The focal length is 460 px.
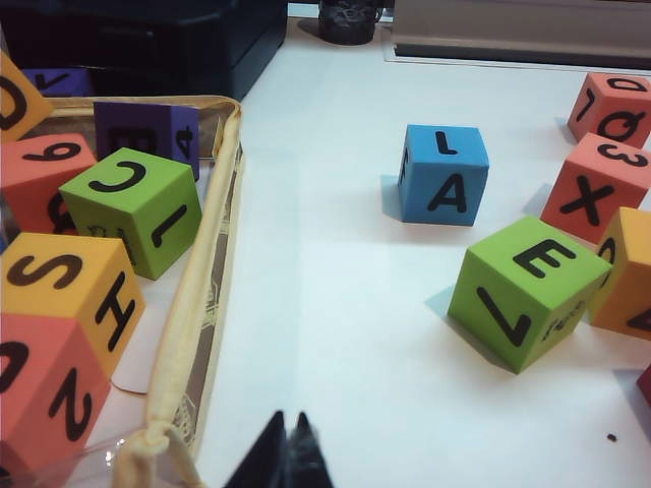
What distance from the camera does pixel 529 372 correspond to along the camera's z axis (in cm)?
23.7

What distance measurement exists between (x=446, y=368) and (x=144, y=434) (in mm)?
146

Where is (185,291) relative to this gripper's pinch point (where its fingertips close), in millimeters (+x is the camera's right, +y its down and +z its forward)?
(-56, -18, 109)

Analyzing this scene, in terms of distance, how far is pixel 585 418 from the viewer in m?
0.22

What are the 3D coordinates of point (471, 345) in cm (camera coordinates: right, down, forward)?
(7.4, 5.4, 24.8)

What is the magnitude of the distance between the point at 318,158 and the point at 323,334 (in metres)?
0.18

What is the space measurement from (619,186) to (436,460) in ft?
0.67

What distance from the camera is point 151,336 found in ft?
0.80

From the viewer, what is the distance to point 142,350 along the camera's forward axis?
0.24 meters

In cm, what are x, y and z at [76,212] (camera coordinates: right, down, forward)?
(-14.3, -1.8, 25.8)

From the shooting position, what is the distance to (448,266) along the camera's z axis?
293 millimetres

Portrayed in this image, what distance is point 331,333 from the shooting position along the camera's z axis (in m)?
0.25

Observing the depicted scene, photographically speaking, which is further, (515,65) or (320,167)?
(515,65)

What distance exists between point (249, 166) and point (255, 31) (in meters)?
0.18

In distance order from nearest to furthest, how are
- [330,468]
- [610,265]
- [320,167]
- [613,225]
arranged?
1. [330,468]
2. [610,265]
3. [613,225]
4. [320,167]

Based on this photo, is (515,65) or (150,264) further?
(515,65)

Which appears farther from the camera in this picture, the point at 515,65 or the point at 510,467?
the point at 515,65

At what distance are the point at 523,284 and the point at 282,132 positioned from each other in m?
0.27

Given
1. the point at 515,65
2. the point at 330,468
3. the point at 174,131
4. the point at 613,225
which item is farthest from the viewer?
the point at 515,65

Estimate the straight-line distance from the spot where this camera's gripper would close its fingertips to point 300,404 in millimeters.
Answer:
129

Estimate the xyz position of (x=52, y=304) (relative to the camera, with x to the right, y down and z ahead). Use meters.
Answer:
(-0.115, 0.024, 0.190)

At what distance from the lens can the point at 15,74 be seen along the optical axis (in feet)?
0.98

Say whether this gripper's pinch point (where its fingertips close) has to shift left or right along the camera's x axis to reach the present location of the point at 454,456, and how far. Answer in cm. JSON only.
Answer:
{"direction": "right", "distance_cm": 6.2}

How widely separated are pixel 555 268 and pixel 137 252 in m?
0.22

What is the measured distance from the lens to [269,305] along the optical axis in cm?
26.4

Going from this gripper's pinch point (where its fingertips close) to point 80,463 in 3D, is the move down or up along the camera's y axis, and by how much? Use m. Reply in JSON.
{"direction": "down", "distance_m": 0.038}

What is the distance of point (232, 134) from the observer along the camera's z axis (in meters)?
0.32
